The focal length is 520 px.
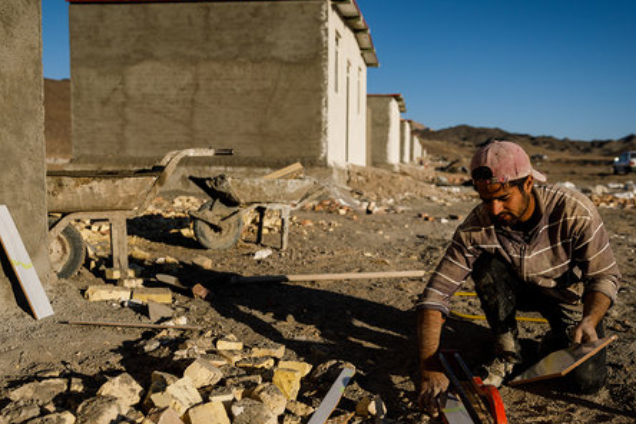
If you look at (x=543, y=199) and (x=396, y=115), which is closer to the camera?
(x=543, y=199)

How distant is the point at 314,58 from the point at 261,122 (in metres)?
1.61

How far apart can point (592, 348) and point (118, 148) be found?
10229 millimetres

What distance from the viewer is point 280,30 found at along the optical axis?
1029 cm

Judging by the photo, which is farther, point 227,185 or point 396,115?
point 396,115

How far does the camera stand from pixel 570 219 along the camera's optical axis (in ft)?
8.39

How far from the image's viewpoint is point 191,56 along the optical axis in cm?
1052

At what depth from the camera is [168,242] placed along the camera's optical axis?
689cm

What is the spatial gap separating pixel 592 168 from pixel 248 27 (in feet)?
121

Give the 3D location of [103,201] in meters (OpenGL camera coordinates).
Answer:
(-1.84, 0.09, -4.71)

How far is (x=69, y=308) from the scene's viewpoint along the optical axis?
3525mm

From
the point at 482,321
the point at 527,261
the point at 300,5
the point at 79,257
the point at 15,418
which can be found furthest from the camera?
the point at 300,5

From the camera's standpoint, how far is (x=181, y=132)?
10648 mm

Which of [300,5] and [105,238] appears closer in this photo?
[105,238]

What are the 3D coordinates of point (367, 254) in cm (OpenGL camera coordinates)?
(60, -51, -622)

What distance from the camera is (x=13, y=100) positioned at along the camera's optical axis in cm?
323

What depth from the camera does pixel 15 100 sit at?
3238 millimetres

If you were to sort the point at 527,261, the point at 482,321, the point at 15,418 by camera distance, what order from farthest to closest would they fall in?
the point at 482,321 > the point at 527,261 > the point at 15,418

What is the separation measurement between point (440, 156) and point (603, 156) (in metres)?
26.3

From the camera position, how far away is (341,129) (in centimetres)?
1219

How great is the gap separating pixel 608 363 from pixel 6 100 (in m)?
3.89

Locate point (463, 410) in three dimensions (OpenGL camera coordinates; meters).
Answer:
(0.66, -0.91, -2.30)

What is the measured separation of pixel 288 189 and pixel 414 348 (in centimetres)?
342
